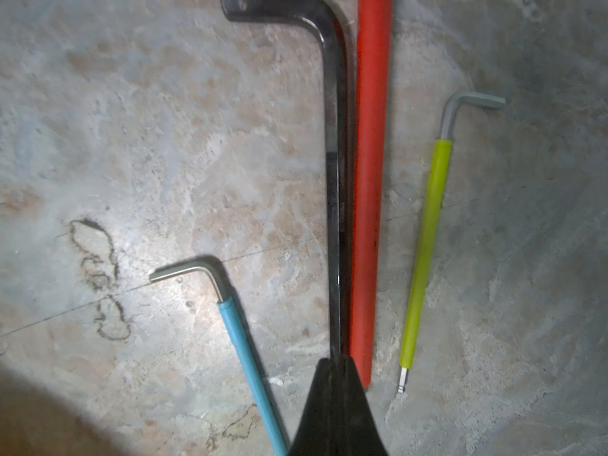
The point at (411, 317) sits 5.5 inches from the camera.
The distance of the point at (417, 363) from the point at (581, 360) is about 5.3 inches.
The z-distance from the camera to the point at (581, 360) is 6.7 inches.
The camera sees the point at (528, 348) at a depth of 6.3 inches.
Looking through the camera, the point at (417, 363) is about 6.1 inches away.
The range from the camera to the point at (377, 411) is 6.3 inches.
